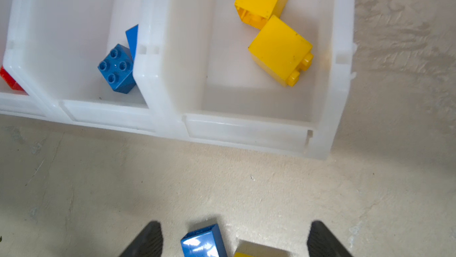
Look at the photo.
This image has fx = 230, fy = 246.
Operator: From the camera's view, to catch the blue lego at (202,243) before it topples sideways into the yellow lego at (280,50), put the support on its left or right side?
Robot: right
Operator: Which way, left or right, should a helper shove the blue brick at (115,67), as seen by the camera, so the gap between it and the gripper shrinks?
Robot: right
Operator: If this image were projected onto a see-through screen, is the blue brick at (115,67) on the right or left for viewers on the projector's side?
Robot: left
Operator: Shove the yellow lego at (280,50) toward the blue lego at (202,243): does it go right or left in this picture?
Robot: left
